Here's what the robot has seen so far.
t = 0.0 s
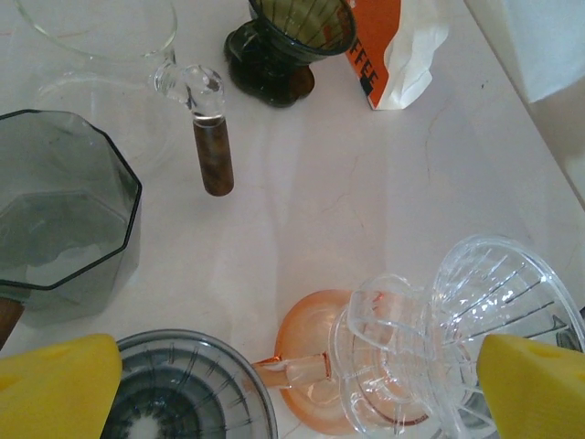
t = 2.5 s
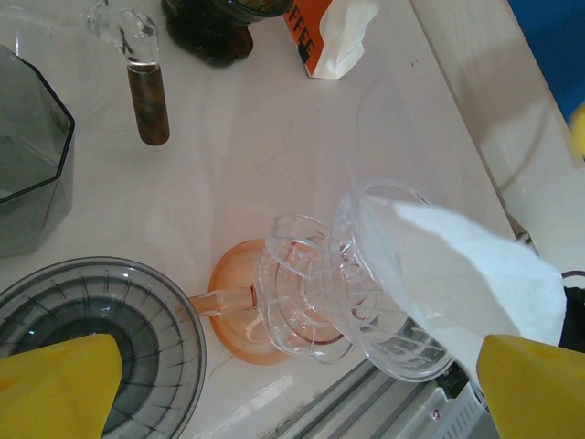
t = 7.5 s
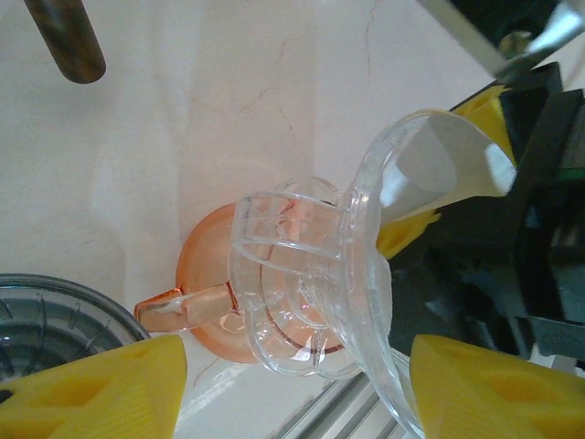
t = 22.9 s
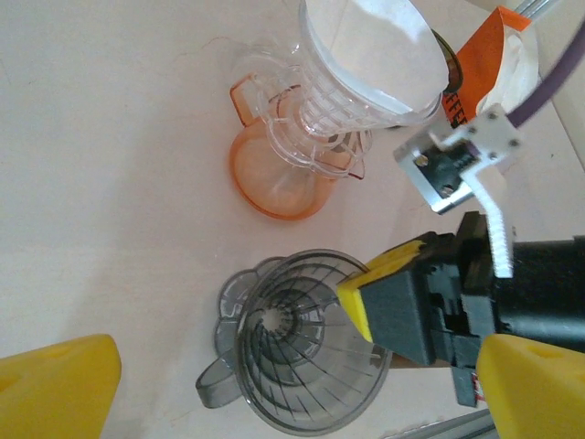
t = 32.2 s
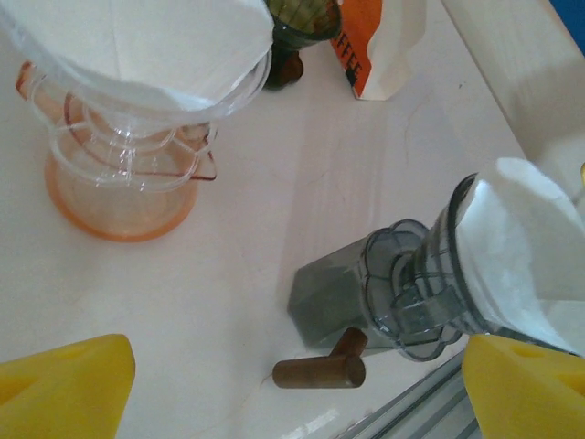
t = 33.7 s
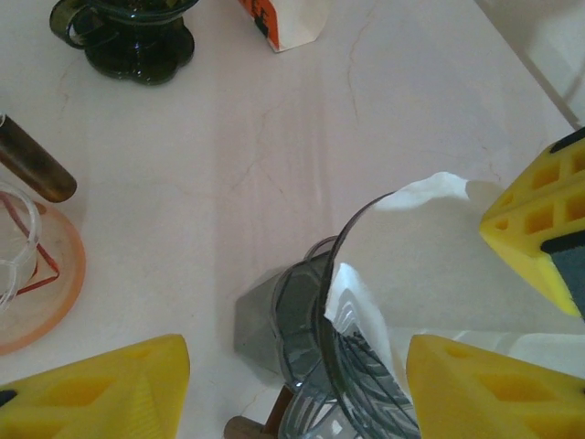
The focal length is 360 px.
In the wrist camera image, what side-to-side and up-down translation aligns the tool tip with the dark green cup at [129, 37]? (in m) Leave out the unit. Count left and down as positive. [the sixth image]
[0.134, -0.079]

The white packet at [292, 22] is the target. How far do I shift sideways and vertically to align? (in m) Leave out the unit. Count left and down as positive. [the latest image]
[0.004, -0.094]

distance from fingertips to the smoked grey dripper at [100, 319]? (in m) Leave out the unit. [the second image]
0.167

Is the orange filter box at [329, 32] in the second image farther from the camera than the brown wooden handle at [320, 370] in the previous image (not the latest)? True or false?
True

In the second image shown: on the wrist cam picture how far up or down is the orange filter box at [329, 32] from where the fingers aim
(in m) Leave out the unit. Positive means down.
-0.087

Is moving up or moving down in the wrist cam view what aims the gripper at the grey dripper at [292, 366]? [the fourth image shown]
down

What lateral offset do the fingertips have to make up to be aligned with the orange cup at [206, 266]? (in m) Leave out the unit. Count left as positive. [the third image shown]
0.059

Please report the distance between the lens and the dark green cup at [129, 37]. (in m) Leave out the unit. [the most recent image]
0.285

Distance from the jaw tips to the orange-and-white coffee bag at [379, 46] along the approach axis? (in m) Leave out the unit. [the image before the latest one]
0.383

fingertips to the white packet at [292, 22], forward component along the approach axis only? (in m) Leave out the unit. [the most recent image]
0.328

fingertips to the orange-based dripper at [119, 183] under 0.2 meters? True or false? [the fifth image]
True

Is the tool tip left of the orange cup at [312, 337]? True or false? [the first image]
True

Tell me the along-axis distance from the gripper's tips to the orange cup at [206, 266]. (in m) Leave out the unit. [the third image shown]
0.127

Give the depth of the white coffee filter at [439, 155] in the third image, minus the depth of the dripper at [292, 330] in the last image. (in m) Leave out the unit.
-0.055

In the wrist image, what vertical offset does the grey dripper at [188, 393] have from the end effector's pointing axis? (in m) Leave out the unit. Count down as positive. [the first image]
0.101

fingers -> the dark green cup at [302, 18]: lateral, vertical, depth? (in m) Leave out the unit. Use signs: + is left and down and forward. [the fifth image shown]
[-0.005, -0.099, 0.361]

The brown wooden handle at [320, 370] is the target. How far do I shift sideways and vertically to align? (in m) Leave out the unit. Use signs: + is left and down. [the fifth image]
[-0.015, 0.109]

